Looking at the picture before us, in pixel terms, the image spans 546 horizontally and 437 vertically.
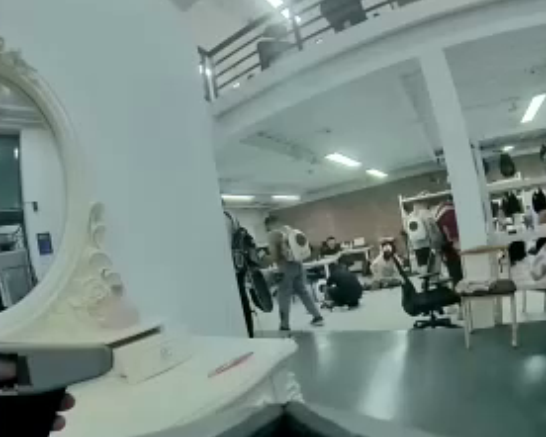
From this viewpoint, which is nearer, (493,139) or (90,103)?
(90,103)

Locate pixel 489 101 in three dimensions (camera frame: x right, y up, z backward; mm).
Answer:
(2741, 1584, -3265)

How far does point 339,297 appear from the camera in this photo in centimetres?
428.4

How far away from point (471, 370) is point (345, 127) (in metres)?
3.440

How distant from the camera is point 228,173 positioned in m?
4.510

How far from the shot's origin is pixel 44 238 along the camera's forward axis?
0.626 m

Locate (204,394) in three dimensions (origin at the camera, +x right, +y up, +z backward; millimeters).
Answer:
(-115, -285, -431)

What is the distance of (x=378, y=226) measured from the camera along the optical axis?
468.0cm

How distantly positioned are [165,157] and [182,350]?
657 millimetres

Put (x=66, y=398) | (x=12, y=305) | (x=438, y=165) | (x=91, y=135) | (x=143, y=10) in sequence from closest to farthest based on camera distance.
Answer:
1. (x=66, y=398)
2. (x=12, y=305)
3. (x=91, y=135)
4. (x=143, y=10)
5. (x=438, y=165)

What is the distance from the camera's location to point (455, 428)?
979 millimetres

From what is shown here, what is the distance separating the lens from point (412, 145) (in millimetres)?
4424

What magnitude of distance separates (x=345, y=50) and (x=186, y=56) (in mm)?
1970

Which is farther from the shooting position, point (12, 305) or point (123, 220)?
point (123, 220)

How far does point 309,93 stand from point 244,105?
823 millimetres

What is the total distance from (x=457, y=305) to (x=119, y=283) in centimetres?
337.5

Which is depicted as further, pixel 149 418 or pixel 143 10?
pixel 143 10

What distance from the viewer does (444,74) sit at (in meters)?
2.162

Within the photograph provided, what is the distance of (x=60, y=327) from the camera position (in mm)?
581

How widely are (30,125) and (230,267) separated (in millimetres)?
800

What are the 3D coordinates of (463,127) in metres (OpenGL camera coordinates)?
(1.490, 0.758, -2.104)

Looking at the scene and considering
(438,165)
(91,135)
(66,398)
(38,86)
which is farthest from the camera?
(438,165)

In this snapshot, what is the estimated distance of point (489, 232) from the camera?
202.2cm
